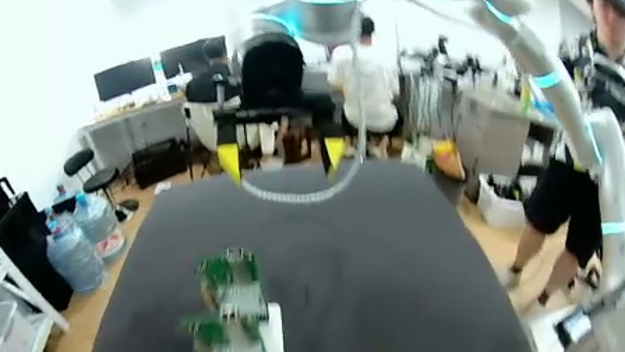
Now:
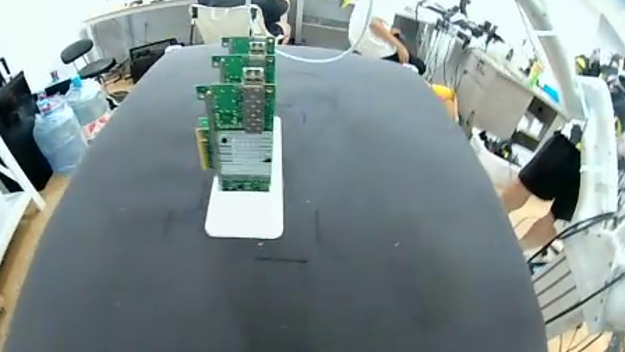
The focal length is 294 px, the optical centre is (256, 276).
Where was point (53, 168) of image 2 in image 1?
[73, 287]
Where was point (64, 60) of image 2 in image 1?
[68, 172]
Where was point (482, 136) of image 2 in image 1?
[490, 182]
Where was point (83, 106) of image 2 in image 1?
[92, 226]
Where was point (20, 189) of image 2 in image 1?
[41, 312]
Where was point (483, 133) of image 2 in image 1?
[490, 178]
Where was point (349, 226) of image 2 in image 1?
out of view
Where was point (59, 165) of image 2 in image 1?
[78, 285]
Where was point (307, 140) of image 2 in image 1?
[311, 335]
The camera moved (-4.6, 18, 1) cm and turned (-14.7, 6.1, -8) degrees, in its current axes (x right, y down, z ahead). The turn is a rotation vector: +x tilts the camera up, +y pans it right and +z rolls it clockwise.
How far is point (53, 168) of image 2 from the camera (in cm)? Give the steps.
Match in image 1: (73, 287)
Lens distortion: too large to triangulate
Depth by eye ≈ 139.1 cm
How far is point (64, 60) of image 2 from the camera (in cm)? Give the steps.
Match in image 1: (68, 172)
Lens distortion: too large to triangulate
Depth by eye ≈ 134.6 cm
